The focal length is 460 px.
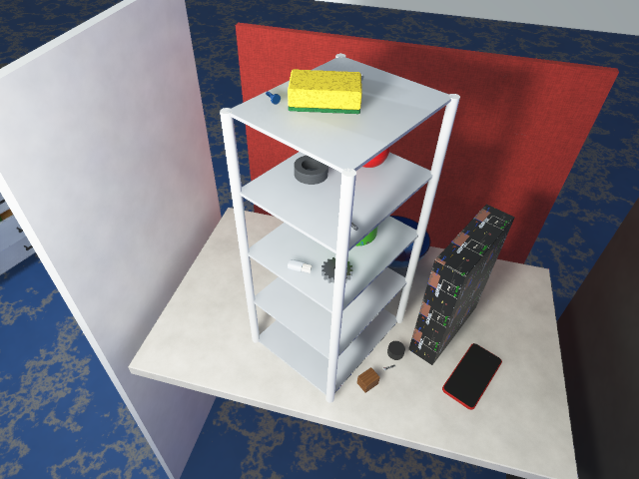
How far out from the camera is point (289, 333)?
1.01 meters

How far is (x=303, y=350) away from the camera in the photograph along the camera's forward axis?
0.98 meters

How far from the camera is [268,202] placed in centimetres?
69.9

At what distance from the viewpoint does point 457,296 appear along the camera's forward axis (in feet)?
2.65

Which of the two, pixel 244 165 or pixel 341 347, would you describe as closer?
pixel 341 347

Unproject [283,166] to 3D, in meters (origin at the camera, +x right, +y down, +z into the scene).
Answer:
(-0.061, -0.123, 0.767)

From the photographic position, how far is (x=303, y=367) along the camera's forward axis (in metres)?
0.95

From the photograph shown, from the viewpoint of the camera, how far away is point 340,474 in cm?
148.1

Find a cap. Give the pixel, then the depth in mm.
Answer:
(395,350), 974 mm

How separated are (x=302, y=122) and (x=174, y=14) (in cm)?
52.1

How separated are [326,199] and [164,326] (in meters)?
0.55

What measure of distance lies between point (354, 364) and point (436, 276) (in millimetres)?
280

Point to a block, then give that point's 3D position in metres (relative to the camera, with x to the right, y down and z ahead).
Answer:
(367, 379), at (0.097, 0.281, 0.914)

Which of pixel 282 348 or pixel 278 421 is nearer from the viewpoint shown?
pixel 282 348

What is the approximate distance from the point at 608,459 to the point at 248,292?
0.79m

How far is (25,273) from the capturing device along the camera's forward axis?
2057mm

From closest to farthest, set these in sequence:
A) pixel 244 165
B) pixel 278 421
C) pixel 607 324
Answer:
1. pixel 607 324
2. pixel 278 421
3. pixel 244 165

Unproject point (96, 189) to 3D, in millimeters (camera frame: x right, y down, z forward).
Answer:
(-391, -88, 799)

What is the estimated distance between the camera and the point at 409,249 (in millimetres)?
1208

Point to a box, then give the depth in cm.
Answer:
(458, 281), 78.8 cm
